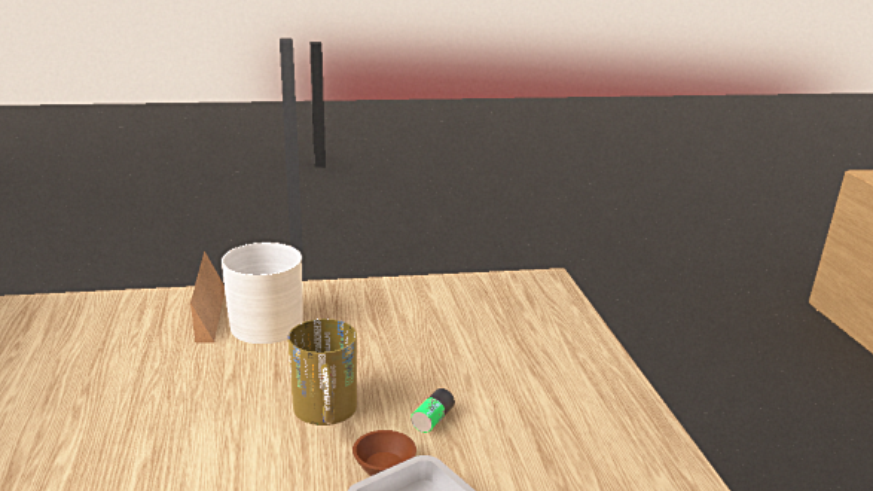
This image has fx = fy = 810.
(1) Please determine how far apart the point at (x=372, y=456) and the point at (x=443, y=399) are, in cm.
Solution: 10.3
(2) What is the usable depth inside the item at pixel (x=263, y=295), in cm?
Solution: 9.0
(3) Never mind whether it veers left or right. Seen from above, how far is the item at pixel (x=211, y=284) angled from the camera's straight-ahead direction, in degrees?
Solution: 9
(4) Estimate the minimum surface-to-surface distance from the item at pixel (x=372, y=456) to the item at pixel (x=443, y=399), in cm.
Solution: 3.6
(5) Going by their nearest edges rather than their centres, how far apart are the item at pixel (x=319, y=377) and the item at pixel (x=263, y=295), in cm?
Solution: 11.4
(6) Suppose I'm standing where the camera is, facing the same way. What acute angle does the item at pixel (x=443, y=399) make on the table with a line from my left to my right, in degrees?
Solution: 61
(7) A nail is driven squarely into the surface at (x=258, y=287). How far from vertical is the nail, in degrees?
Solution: 90
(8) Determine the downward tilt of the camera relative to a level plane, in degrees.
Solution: 24
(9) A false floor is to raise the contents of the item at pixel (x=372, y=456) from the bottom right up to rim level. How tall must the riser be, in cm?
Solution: 1.8
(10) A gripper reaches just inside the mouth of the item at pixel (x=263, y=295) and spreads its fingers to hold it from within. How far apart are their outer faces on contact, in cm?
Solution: 9.3
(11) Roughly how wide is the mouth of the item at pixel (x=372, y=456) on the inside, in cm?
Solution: 5.5
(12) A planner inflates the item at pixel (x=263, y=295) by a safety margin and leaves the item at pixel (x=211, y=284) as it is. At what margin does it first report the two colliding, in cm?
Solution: 1.6
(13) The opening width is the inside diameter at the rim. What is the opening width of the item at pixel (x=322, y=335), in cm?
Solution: 6.8
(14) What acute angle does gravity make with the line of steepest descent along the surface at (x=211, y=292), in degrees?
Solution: 22
